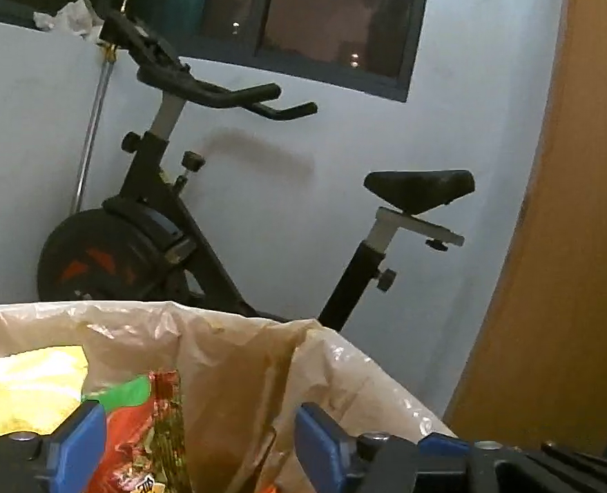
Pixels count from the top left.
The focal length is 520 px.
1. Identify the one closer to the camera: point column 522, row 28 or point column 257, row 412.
Point column 257, row 412
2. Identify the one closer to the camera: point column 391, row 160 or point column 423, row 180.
Point column 423, row 180
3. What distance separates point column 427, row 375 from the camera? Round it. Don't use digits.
One hundred thirty-six centimetres
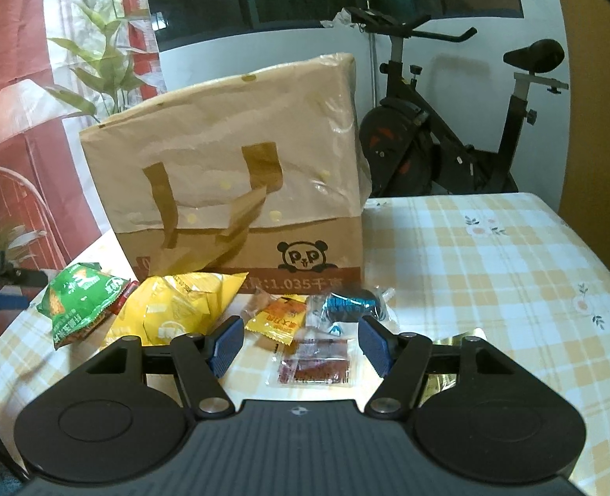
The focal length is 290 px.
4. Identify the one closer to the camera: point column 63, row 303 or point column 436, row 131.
Point column 63, row 303
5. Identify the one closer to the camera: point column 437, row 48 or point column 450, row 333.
Point column 450, row 333
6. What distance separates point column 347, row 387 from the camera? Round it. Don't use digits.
Twenty centimetres
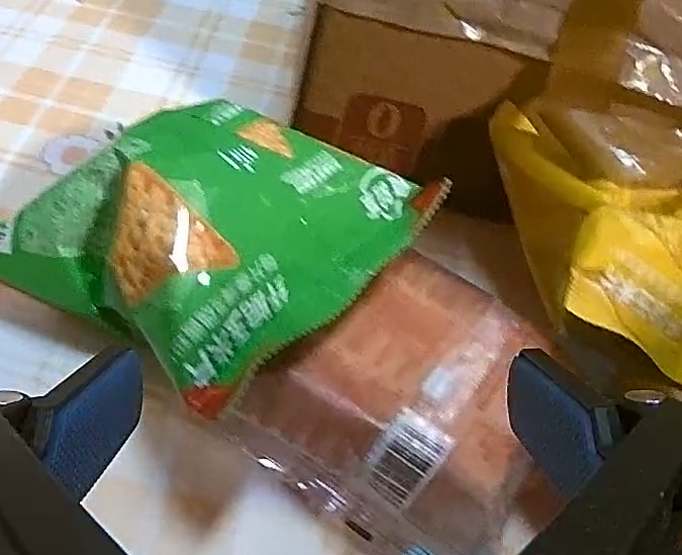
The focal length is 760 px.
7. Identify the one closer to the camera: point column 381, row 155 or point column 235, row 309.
Point column 235, row 309
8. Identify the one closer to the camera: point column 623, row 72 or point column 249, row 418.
Point column 249, row 418
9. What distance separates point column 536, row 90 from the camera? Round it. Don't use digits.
Thirty-one centimetres
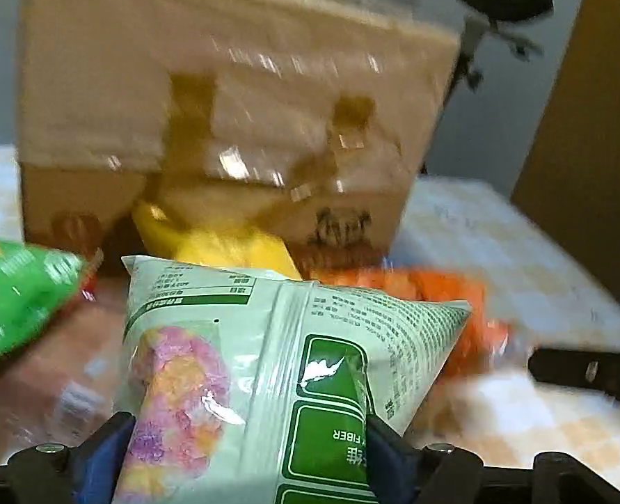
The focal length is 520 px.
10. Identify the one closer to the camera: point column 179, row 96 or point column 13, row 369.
Point column 13, row 369
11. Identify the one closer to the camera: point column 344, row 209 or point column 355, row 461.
Point column 355, row 461
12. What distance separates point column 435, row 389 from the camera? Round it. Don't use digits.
Thirty-five centimetres
